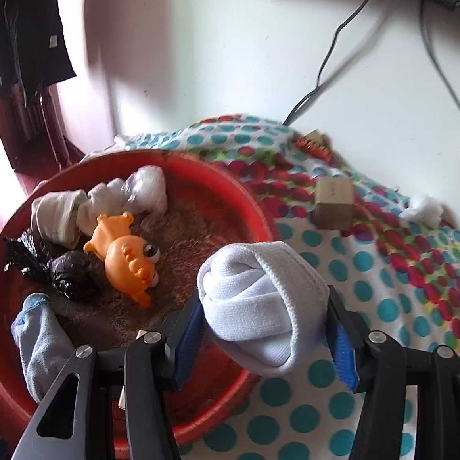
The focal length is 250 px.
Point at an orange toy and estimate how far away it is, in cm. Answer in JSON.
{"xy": [129, 256], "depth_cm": 16.3}
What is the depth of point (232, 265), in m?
0.09
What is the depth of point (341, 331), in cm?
7.8
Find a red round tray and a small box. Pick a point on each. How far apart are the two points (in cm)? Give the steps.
Red round tray: at (219, 384), depth ≈ 15.6 cm
Small box: at (334, 208), depth ≈ 25.4 cm
Difference across the image ≈ 17.7 cm
Depth difference = 25.4 - 15.6 = 9.8 cm
Straight-line distance = sqrt(difference across the image^2 + depth difference^2) = sqrt(17.7^2 + 9.8^2) = 20.2 cm
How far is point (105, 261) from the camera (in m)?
0.17
